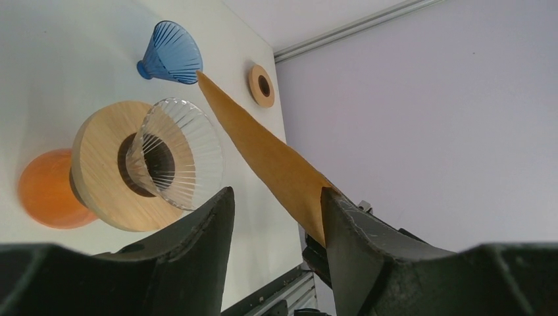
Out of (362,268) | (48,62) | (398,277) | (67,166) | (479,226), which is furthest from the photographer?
(479,226)

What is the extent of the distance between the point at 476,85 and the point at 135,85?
0.814 metres

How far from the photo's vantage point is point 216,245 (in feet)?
0.335

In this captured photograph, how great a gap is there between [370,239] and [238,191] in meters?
0.563

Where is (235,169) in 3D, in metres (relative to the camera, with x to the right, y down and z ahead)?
(-0.100, 0.023, 0.633)

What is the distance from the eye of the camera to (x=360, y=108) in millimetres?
876

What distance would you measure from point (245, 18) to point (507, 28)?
696 mm

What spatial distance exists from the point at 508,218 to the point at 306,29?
765 mm

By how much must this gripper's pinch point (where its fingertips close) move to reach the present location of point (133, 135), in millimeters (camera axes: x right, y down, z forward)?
(-130, -39, 102)

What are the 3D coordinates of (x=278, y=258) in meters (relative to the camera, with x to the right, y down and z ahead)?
(-0.006, 0.254, 0.725)

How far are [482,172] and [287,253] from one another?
0.554 metres

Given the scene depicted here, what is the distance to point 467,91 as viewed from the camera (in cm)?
75.6

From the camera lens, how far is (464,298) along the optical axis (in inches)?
1.50

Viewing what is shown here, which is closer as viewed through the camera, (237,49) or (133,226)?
(133,226)

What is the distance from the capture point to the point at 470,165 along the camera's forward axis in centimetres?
73.9

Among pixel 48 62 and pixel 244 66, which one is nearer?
pixel 48 62

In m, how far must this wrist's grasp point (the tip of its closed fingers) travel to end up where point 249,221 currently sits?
0.513

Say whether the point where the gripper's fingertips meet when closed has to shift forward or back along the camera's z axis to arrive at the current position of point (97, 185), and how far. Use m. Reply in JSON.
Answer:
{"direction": "forward", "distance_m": 0.066}

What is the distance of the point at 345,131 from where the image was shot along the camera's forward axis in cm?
88.9

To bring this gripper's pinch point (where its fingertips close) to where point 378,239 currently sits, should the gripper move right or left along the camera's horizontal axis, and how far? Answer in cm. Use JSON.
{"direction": "right", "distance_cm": 2.9}

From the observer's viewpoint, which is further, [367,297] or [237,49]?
[237,49]

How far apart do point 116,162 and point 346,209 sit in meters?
0.204

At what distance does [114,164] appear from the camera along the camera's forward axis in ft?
0.756

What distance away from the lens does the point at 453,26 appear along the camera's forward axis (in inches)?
30.85

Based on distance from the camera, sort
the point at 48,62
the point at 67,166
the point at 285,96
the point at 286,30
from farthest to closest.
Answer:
the point at 285,96
the point at 286,30
the point at 48,62
the point at 67,166

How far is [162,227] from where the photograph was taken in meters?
0.258

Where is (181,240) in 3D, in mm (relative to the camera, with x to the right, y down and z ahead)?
(-28, 23, 79)
